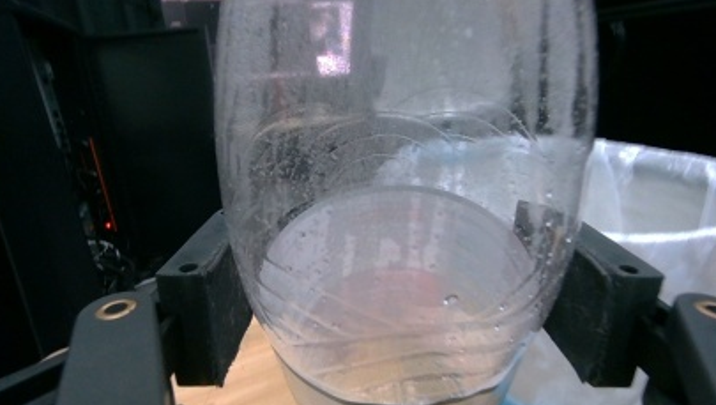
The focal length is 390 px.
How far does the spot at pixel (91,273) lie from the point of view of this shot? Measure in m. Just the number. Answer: 1.24
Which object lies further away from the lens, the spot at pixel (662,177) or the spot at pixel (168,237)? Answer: spot at pixel (168,237)
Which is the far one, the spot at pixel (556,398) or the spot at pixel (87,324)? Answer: spot at pixel (556,398)
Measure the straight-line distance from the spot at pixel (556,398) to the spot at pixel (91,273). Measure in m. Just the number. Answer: 1.44
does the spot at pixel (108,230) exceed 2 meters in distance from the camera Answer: no
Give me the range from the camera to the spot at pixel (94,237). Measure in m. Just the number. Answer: 1.47
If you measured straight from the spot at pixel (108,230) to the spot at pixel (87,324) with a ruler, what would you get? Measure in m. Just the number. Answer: 1.81
